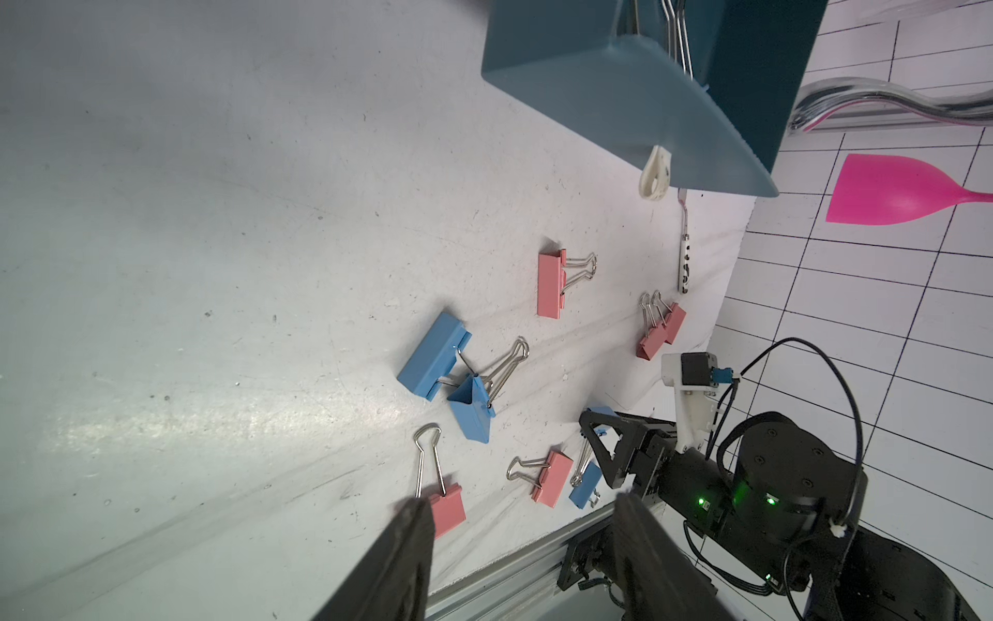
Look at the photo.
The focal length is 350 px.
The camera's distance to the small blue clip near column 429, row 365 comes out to 8.7 inches.
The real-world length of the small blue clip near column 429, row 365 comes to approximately 2.0 inches.
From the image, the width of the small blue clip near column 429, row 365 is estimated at 1.1 inches.
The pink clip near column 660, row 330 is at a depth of 18.4 inches.
